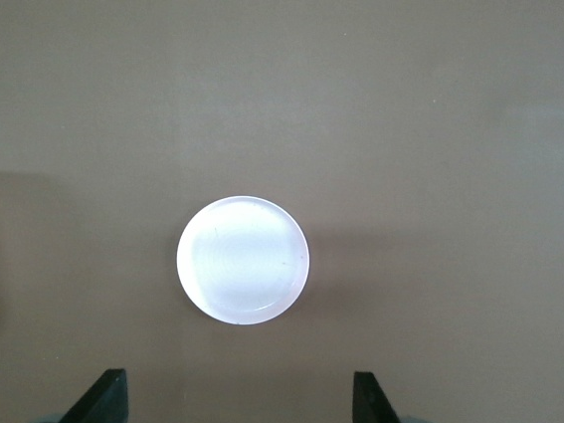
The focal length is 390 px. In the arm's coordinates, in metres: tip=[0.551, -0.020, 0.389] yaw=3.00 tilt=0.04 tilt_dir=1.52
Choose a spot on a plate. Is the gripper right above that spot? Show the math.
Plate: pixel (242, 251)
Where the gripper would land: (258, 241)
Error right in the image ≈ -0.024 m
Error up in the image ≈ -0.015 m
Image right, in the arm's axes = (cos(yaw), sin(yaw)) = (cos(3.00), sin(3.00)) = (-0.990, 0.141)
Image up, in the arm's axes = (-sin(yaw), cos(yaw)) = (-0.141, -0.990)
Move = error right × image right + error up × image up = -0.024 × (-0.990, 0.141) + (-0.015) × (-0.141, -0.990) = (0.026, 0.011) m
New position = tip + move = (0.551, -0.020) + (0.026, 0.011) = (0.577, -0.009) m
Length of the move = √(0.026² + 0.011²) = 0.028 m
Lined up (within 0.02 m)? 0.028 ≥ 0.02, so no
